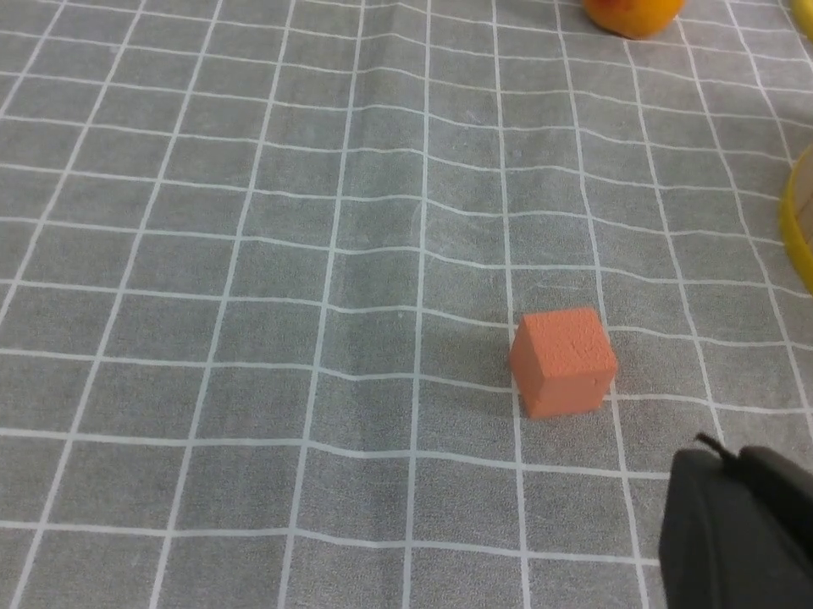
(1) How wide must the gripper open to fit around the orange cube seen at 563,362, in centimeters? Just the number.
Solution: 4.9
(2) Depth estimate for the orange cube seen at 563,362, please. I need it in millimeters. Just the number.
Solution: 336
